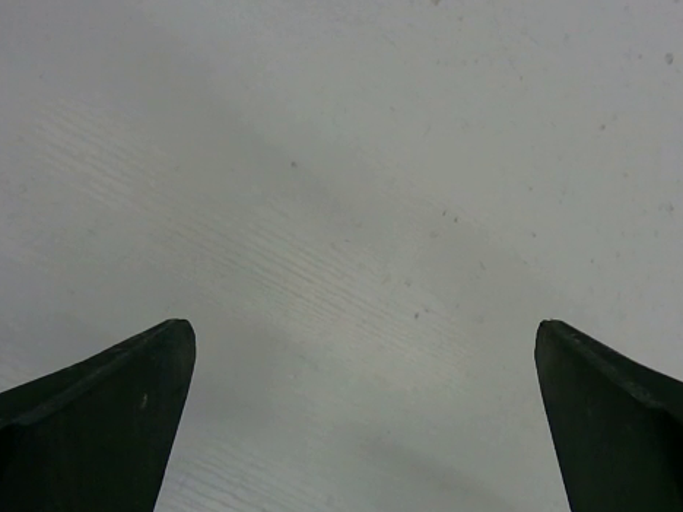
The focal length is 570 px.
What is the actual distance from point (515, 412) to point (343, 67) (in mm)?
216

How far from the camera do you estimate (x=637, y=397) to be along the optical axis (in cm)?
8.6

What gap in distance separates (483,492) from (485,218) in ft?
0.508

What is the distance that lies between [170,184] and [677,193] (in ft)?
1.071

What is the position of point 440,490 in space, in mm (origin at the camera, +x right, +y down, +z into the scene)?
(53, 127, 301)

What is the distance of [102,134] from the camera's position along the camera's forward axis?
27.0cm

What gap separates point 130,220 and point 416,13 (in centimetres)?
19.4

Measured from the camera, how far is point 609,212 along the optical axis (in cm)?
35.2

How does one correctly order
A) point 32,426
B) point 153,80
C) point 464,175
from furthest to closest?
point 464,175 > point 153,80 > point 32,426

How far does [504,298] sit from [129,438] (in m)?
0.247

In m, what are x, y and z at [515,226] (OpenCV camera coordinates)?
(0.104, -0.017, 0.331)

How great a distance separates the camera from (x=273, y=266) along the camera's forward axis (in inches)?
11.29

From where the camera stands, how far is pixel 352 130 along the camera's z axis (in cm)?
30.6

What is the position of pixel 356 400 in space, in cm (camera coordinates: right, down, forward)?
(0.8, 7.4, 29.2)

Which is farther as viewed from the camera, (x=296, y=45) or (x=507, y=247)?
(x=507, y=247)

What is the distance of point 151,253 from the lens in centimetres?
27.1

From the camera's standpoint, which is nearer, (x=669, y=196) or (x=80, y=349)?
(x=80, y=349)

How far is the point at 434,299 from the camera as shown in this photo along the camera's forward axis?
310 millimetres

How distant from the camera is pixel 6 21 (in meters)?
0.264

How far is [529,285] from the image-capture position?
329 millimetres

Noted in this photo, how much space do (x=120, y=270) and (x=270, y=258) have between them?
0.225 feet

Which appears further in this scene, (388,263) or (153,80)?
(388,263)

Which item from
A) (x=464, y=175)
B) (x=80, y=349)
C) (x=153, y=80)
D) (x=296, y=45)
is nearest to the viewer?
(x=80, y=349)
